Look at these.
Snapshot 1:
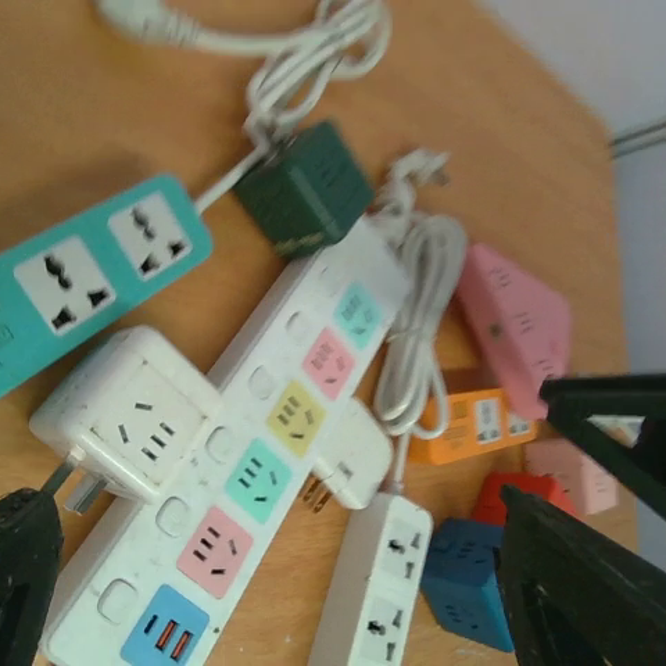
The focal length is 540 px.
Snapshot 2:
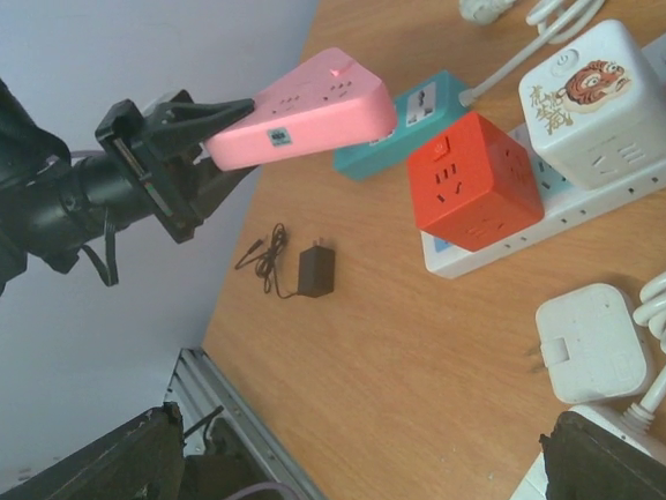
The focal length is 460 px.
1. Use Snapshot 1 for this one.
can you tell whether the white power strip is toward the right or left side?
left
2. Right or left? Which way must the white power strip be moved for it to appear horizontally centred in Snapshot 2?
left
